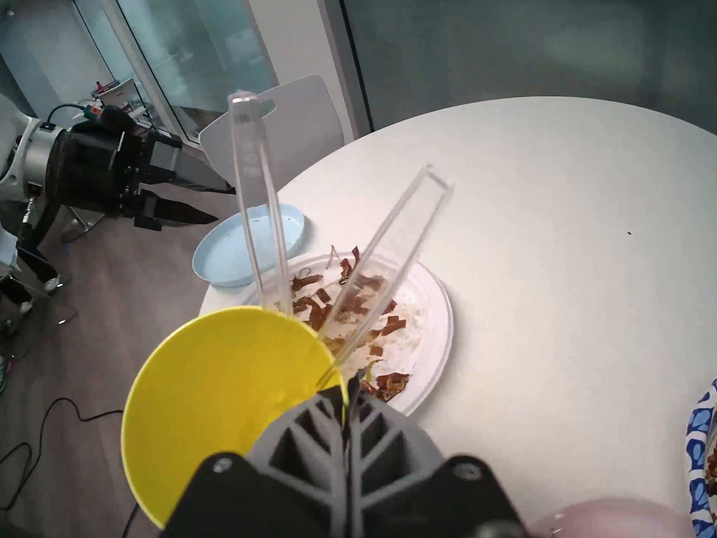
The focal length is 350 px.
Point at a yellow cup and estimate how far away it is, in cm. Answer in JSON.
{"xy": [238, 366], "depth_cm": 16.0}
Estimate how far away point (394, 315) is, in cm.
37.0
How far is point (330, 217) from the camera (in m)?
0.54
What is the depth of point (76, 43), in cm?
394.0
